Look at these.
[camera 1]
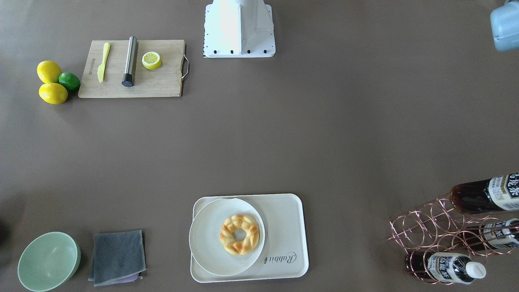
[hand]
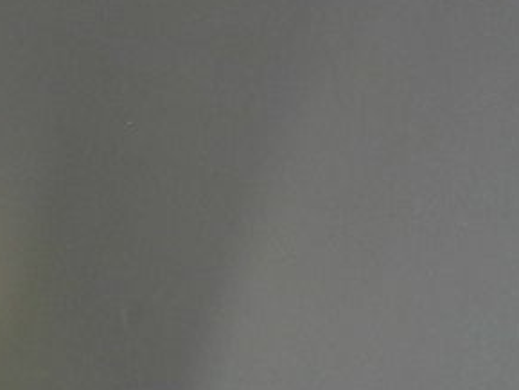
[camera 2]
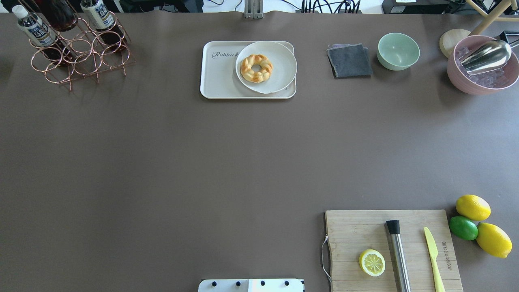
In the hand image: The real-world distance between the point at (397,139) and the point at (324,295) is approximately 3 in.
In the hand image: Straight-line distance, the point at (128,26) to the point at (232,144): 3 in.
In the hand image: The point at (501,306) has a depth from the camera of 14 in.
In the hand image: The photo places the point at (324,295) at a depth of 14 in.
